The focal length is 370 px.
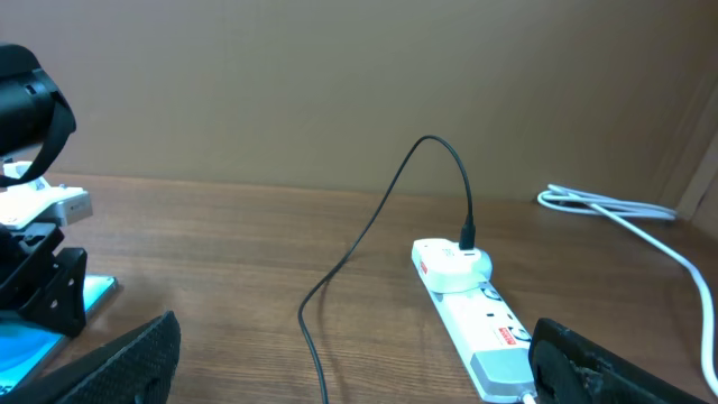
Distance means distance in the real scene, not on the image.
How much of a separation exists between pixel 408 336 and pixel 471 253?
0.103 meters

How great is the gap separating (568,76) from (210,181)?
1.994 ft

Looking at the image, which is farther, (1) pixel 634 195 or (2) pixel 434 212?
(1) pixel 634 195

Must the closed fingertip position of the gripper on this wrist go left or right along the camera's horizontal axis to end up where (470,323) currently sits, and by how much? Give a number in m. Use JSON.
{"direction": "right", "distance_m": 0.102}

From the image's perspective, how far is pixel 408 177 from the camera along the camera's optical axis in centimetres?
63.0

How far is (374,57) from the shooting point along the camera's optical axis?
548 millimetres

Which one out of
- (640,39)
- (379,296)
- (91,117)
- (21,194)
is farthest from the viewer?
(91,117)

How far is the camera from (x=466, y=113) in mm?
579

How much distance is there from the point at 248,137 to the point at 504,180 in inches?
17.35

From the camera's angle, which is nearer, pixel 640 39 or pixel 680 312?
pixel 680 312

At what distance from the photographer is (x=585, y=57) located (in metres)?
0.535

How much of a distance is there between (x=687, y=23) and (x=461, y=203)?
1.306 ft

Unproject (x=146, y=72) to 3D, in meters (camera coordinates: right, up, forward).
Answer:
(-0.329, 0.202, 0.568)

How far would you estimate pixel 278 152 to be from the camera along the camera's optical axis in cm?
61.7

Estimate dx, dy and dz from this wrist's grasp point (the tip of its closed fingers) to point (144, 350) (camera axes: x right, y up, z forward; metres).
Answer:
(-0.046, 0.002, -0.016)

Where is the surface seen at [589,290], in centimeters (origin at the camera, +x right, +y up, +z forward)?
(27.0, -10.3, 41.7)

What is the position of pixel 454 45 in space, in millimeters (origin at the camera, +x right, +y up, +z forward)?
(147, 230, 536)

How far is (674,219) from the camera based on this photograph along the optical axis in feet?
1.961

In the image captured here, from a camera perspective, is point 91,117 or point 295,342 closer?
point 295,342

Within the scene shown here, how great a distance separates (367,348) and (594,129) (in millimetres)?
514

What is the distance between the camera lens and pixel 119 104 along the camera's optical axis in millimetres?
592

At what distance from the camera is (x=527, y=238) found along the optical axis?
1.694ft

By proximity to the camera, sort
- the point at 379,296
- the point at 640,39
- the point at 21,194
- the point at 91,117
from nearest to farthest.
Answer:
the point at 21,194
the point at 379,296
the point at 640,39
the point at 91,117

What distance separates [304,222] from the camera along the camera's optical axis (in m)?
0.525

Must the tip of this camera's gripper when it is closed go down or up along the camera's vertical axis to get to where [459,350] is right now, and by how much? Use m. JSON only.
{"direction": "down", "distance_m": 0.097}

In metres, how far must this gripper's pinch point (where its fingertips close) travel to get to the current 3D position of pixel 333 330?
0.260

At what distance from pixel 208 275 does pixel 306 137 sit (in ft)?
0.946
